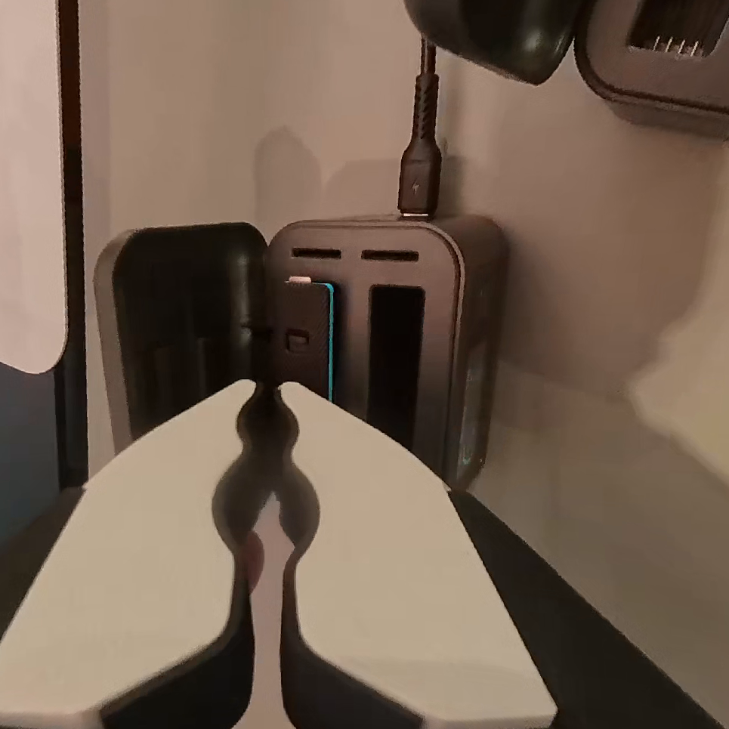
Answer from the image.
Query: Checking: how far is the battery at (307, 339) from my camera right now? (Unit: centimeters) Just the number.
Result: 14.4
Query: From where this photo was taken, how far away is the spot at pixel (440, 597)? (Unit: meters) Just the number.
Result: 0.077
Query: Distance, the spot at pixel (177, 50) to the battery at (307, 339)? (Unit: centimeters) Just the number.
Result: 11.7
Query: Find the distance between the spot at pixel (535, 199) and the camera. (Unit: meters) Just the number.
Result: 0.169
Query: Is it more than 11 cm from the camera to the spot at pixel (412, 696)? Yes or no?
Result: No
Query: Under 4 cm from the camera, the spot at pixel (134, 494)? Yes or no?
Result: No
